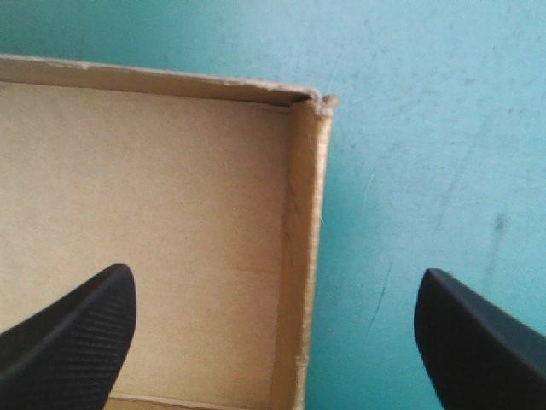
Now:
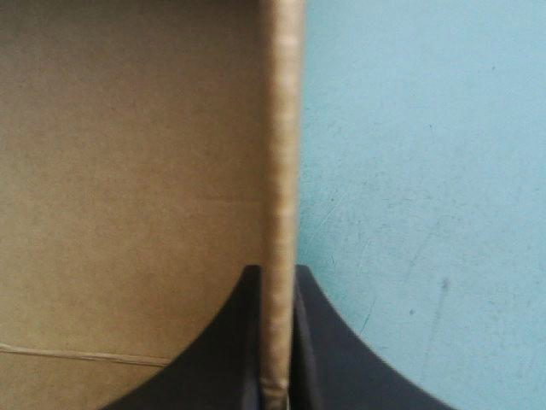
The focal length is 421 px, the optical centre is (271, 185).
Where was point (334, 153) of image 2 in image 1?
[294, 28]
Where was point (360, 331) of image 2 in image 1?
[373, 314]
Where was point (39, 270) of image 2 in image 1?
out of view
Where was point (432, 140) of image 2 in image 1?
out of view
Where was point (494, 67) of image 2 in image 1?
out of view
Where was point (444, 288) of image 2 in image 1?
[497, 229]
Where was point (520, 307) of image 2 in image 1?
out of view
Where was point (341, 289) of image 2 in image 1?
[337, 259]
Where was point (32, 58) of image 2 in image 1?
out of view
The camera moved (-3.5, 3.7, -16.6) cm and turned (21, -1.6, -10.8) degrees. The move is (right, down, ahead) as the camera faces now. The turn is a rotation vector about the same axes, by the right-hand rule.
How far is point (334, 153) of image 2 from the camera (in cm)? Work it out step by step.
Match in image 1: (294, 28)
Lens distortion: small
Corrected for the turn = (294, 28) rotated by (-21, 1.6, 10.8) degrees = (317, 196)
Disparity in y = 196 - 153 = 43 px
Pixels from centre = 196 - 185 = 11 px
Depth = (focal length * move down - pixels from centre * move ahead) / disparity = (421 * 3.7 - 11 * (-16.6)) / 43 = (1557.7 - (-182.6)) / 43 = 1740.3 / 43 = 40.5 cm
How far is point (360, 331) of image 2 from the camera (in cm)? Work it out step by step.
Match in image 1: (373, 314)
Lens distortion: small
Corrected for the turn = (373, 314) rotated by (-21, 1.6, 10.8) degrees = (361, 540)
Disparity in y = 540 - 331 = 209 px
Pixels from centre = 540 - 185 = 355 px
Depth = (focal length * move down - pixels from centre * move ahead) / disparity = (421 * 3.7 - 355 * (-16.6)) / 209 = (1557.7 - (-5893)) / 209 = 7450.7 / 209 = 35.6 cm
